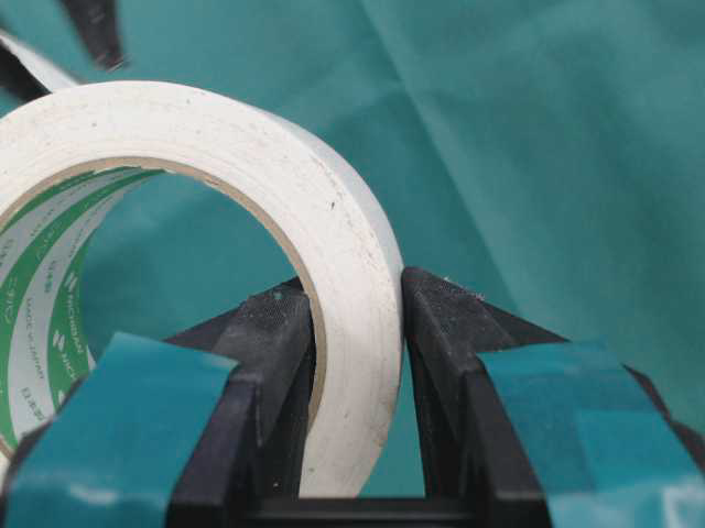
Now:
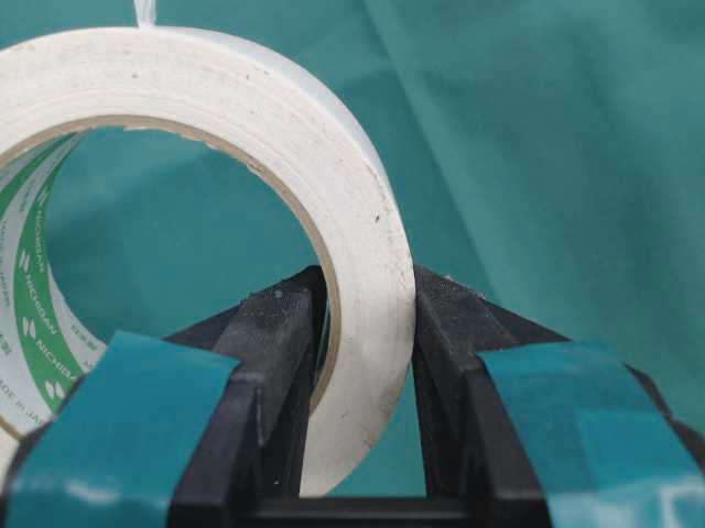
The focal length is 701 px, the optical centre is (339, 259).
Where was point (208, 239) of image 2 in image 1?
[212, 301]
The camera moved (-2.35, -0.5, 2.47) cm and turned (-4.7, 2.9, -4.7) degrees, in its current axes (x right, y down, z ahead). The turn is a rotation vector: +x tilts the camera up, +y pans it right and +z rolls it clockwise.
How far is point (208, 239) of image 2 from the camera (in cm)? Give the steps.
In image 1: (212, 301)
Lens distortion: small
Corrected for the turn = (212, 301) rotated by (4.7, -2.9, 4.7) degrees = (174, 232)
Shift in x = 174 - 208 = -34 px
Pixels from centre = 174 - 339 = -165 px
Depth = (focal length · move right - pixels from centre · move ahead) / shift = (701 · (-2.35) - (-165) · 2.47) / (-34) = (-1647.35 - (-407.55)) / (-34) = -1239.8 / (-34) = 36.5 cm
